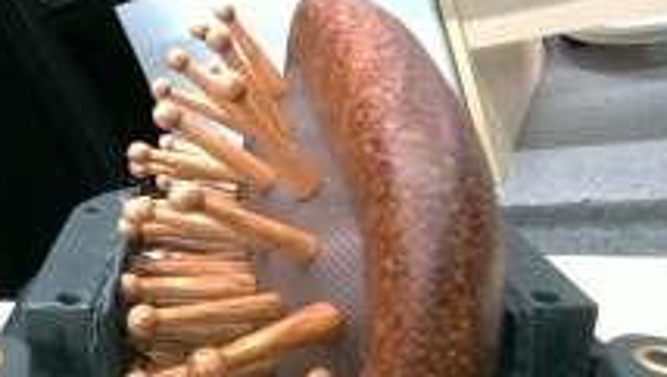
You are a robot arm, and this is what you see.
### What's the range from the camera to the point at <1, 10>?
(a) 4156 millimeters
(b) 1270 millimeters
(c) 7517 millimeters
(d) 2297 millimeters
b

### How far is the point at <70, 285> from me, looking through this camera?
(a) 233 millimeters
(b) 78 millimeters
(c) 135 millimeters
b

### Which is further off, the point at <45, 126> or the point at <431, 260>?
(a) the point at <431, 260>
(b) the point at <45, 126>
b

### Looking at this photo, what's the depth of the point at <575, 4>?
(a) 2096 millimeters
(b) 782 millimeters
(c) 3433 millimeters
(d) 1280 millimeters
d

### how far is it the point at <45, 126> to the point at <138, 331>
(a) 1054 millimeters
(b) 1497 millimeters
b

